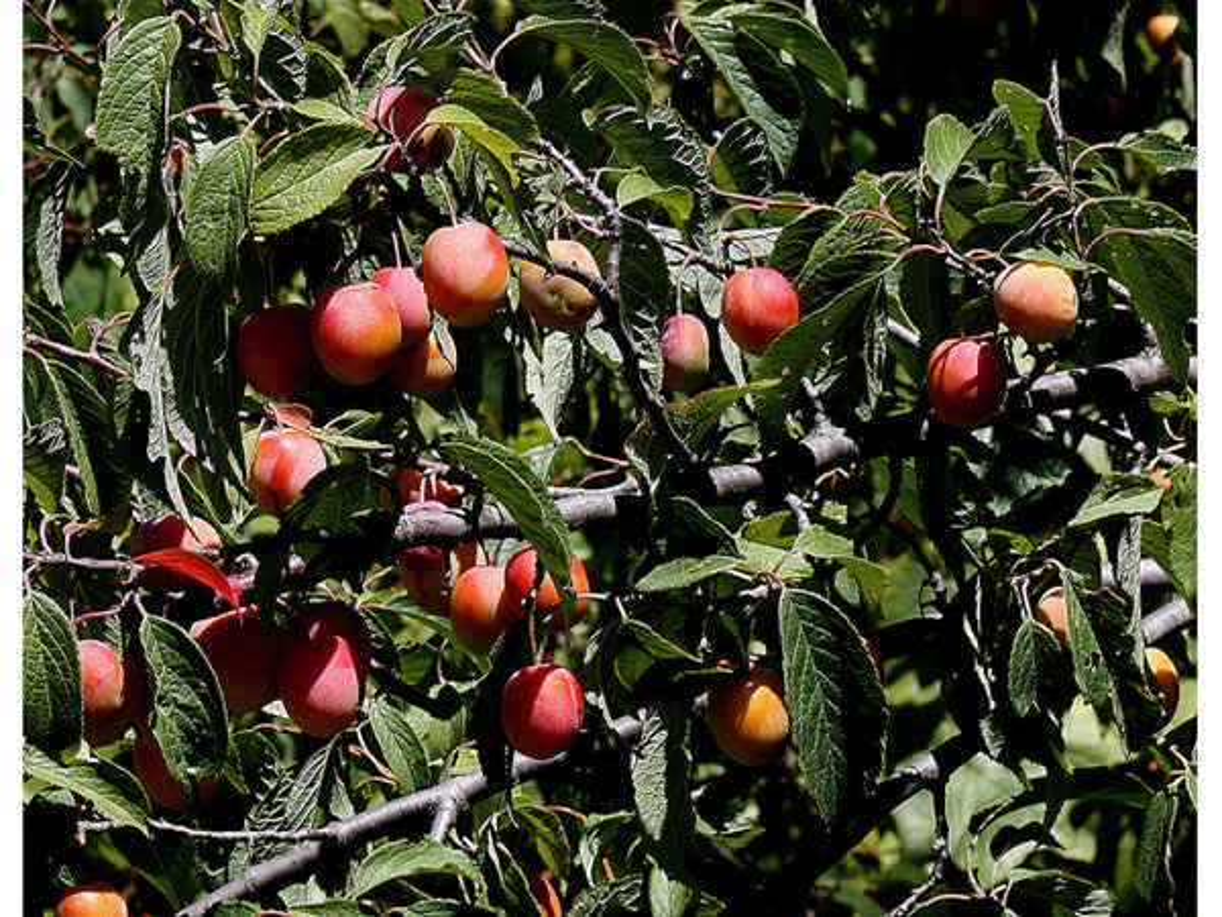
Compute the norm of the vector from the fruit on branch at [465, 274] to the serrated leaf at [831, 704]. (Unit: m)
0.178m

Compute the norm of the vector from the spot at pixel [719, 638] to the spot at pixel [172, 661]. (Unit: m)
0.184m

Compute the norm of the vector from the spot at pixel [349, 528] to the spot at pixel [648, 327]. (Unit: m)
0.121m

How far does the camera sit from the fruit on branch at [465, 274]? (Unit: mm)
623mm

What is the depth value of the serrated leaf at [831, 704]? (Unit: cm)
65.4cm

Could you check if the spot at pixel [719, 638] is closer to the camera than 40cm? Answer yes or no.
No

